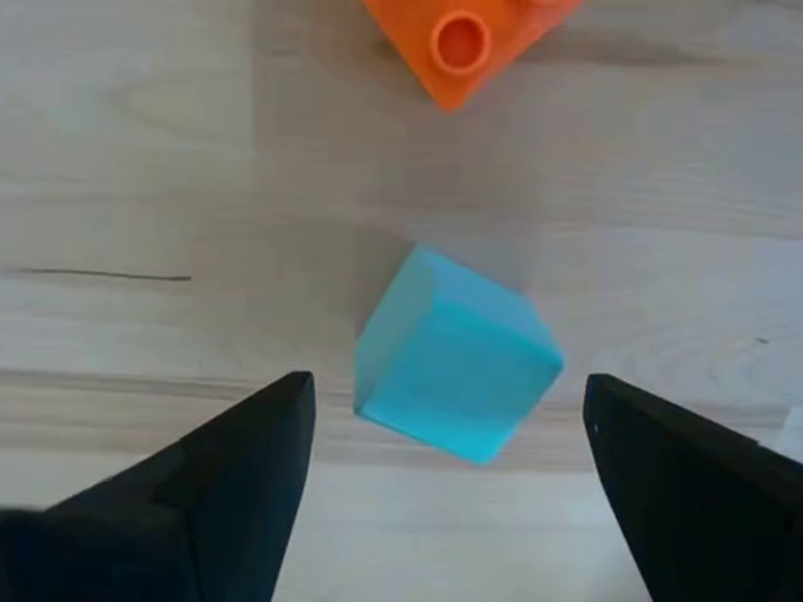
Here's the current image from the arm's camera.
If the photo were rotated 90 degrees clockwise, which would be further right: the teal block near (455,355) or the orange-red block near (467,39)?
The orange-red block.
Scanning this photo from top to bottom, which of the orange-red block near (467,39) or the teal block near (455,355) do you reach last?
The teal block.
